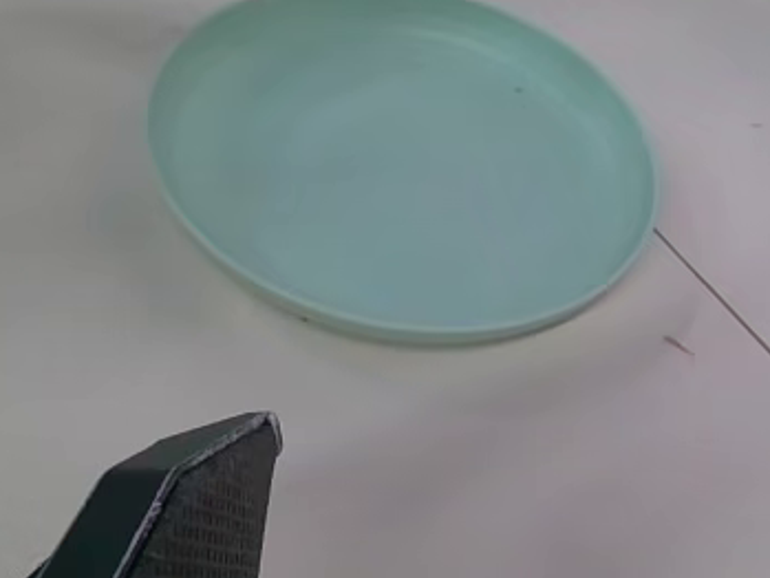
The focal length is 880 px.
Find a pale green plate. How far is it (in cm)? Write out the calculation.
Position in the image: (418, 170)
Opposite edges: (157, 162), (651, 162)
Span in the image = 651 - 157 = 494 px
Real span ~ 20.0 cm
Distance = focal length * real span / span in the image = 880 * 20.0 / 494 = 35.6 cm
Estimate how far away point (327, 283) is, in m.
0.30
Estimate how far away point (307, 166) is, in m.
0.34
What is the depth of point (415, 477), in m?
0.27
